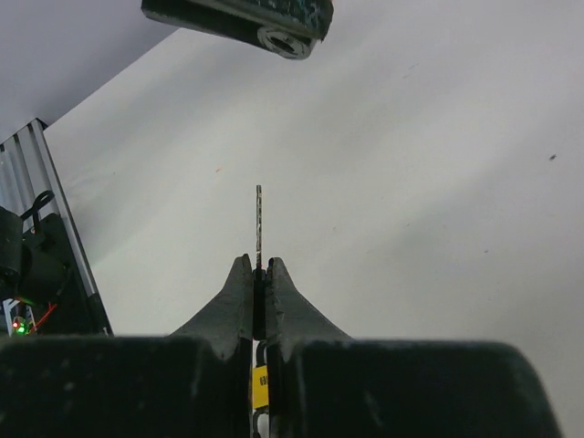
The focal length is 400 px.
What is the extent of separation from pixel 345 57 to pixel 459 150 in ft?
0.620

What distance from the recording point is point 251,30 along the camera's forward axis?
18.4 cm

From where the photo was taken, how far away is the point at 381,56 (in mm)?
484

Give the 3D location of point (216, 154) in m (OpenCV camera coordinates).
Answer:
(-0.096, -0.081, 0.493)

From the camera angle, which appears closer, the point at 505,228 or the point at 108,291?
the point at 505,228

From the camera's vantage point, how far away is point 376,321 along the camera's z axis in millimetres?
365

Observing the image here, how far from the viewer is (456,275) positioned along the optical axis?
363mm

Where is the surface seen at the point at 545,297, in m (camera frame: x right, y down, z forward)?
(0.208, 0.065, 0.338)

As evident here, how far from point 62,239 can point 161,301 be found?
7.10 inches

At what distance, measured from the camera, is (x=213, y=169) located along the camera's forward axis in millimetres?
485

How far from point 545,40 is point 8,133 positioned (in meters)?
0.769

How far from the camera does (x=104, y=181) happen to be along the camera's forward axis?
53.0cm

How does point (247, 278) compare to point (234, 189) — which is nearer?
point (247, 278)

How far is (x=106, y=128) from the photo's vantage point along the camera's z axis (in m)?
0.572

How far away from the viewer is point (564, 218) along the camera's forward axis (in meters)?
0.359

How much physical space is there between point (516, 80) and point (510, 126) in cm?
5.7

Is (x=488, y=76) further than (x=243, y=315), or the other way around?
(x=488, y=76)
